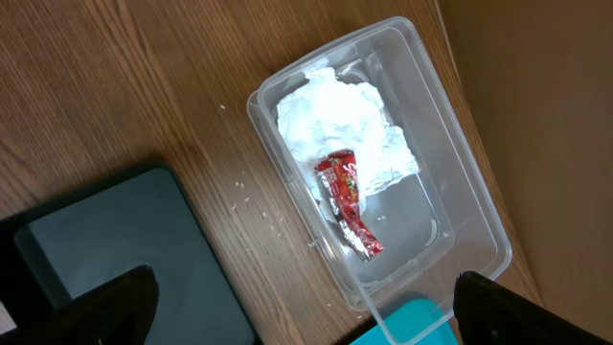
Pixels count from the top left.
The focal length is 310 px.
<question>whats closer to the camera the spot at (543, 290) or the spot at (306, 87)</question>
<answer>spot at (306, 87)</answer>
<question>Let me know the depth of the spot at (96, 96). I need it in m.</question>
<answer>0.334</answer>
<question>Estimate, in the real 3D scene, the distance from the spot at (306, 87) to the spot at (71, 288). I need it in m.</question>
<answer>0.336</answer>
